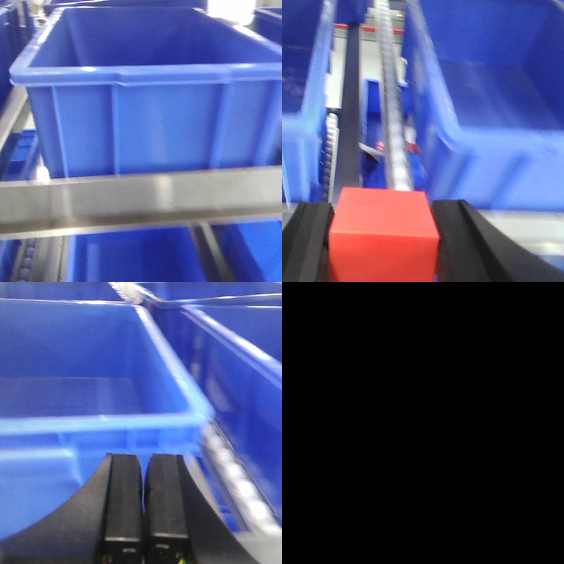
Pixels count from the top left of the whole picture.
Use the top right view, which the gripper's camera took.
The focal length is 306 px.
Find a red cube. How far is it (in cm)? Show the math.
Location: (384, 244)
Endpoints: (330, 242), (439, 242)
Apparent size = 439 − 330 = 109 px
True size ≈ 3.3 cm
Depth = focal length × true size / apparent size = 306 × 3.3 / 109 = 9.3 cm
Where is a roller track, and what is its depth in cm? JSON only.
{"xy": [390, 123], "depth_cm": 61.4}
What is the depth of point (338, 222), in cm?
9.7
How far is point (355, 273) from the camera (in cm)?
9.8
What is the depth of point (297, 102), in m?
0.610
